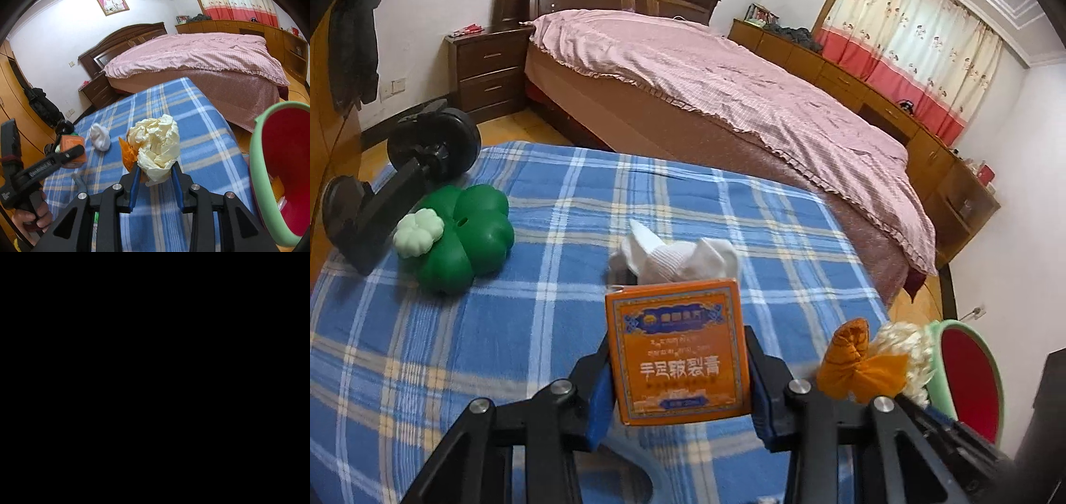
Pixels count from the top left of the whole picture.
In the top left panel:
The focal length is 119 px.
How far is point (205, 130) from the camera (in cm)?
17.7
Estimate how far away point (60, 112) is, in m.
1.20
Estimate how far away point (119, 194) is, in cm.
7.1
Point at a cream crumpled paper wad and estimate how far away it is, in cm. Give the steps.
Pixel: (158, 147)
Edge pixels: (146, 118), (169, 173)
Apparent size = sqrt((169 - 146)**2 + (173 - 118)**2) = 60 px
Physical size ~ 6.0 cm
Depth = focal length * physical size / apparent size = 119 * 6.0 / 60 = 11.9 cm
